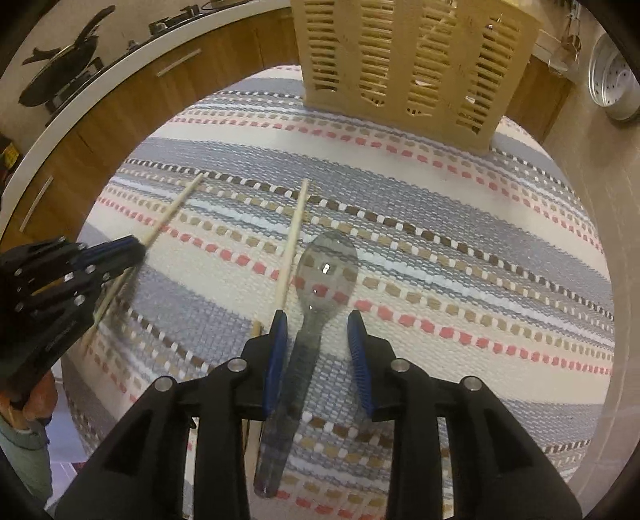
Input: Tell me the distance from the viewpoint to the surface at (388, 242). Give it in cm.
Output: 14.6
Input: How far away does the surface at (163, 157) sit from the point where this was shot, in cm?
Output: 20.2
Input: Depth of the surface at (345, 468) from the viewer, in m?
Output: 0.097
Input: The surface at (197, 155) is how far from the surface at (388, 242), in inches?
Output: 7.2
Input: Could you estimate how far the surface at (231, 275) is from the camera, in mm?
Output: 145
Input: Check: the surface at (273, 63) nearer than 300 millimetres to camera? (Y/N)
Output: N
